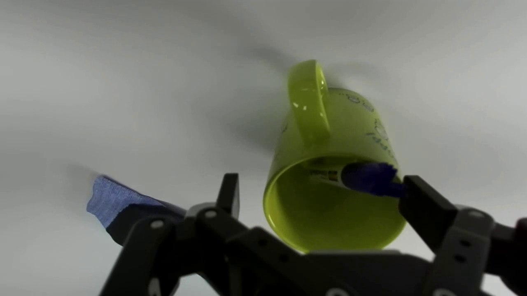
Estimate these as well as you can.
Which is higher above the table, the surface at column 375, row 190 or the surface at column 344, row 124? Of the surface at column 375, row 190 and the surface at column 344, row 124, the surface at column 375, row 190 is higher.
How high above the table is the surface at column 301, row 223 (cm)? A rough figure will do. The surface at column 301, row 223 is 8 centimetres above the table.
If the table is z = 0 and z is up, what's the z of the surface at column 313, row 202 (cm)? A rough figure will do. Relative to the table, the height of the surface at column 313, row 202 is 5 centimetres.
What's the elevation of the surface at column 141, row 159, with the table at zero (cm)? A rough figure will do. The surface at column 141, row 159 is 0 centimetres above the table.
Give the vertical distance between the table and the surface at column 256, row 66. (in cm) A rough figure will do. Measured up from the table, the surface at column 256, row 66 is at 0 centimetres.
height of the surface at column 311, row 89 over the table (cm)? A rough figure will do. The surface at column 311, row 89 is 8 centimetres above the table.
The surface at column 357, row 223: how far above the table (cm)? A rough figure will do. The surface at column 357, row 223 is 8 centimetres above the table.
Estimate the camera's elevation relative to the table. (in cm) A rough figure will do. The camera is 23 centimetres above the table.
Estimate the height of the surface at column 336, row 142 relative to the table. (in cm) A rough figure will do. Measured up from the table, the surface at column 336, row 142 is at 9 centimetres.
